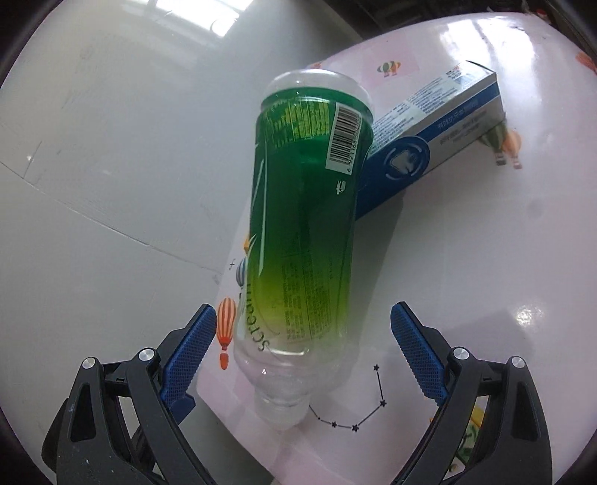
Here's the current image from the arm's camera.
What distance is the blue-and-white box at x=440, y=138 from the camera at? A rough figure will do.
The blue-and-white box at x=440, y=138 sits about 0.11 meters away.
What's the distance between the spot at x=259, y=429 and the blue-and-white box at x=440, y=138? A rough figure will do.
The distance is about 0.26 meters.
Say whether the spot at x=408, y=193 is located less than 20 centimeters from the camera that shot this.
yes
